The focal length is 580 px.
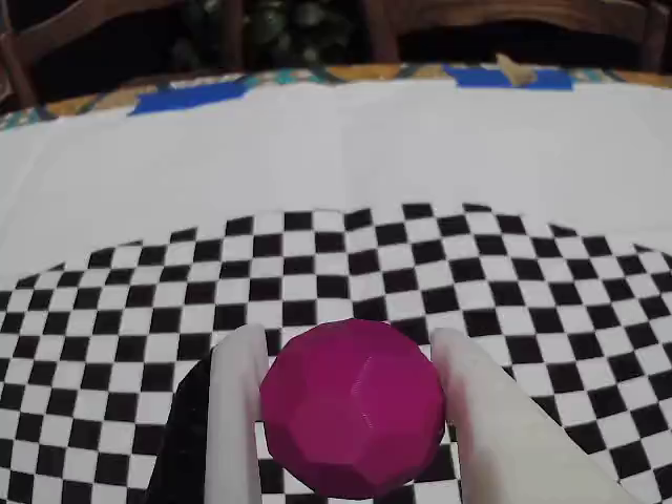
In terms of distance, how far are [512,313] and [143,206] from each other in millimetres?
273

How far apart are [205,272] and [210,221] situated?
0.052 m

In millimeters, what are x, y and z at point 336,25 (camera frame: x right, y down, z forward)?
(-71, -387, 938)

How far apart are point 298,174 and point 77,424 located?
9.72 inches

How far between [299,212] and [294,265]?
5.1 cm

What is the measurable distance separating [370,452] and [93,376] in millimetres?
255

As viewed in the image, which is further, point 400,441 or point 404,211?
point 404,211

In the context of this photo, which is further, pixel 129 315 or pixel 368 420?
pixel 129 315

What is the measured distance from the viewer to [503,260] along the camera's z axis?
35.0 cm

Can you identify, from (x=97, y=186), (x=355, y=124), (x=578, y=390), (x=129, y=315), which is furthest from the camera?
(x=355, y=124)

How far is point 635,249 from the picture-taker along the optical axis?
0.367 m

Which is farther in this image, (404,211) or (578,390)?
(404,211)

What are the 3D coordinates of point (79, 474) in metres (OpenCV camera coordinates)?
(-0.154, 0.117, 0.236)

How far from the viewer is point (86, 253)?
14.20 inches

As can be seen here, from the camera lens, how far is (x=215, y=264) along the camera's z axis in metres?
0.353

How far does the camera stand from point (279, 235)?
373 mm

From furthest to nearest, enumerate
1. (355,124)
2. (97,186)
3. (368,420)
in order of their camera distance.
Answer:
(355,124) → (97,186) → (368,420)

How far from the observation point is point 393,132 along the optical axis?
46.5cm

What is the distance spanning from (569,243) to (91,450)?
32.4cm

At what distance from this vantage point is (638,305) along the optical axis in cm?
32.9

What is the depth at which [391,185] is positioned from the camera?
0.411 m

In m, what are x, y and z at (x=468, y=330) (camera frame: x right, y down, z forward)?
(0.050, 0.045, 0.309)

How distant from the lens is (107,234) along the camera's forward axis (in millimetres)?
375
